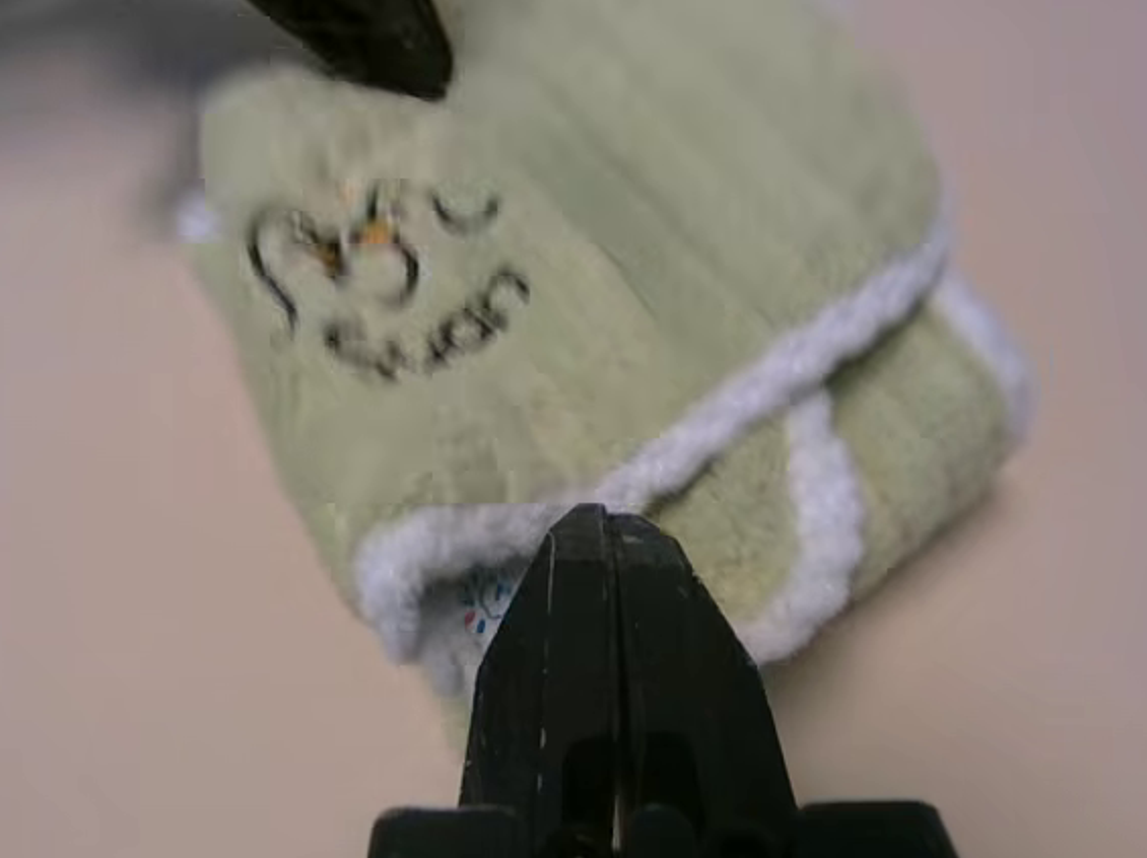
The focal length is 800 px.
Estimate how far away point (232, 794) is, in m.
0.14
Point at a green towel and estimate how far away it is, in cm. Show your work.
Pixel: (632, 276)
Endpoints: (279, 467), (936, 180)
Size in the image = √((936 - 279)² + (467 - 180)²) = 717 px
True size ≈ 12.0 cm
Depth = focal length × true size / size in the image = 800 × 12.0 / 717 = 13.4 cm
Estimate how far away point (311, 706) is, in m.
0.14
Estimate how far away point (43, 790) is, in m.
0.13
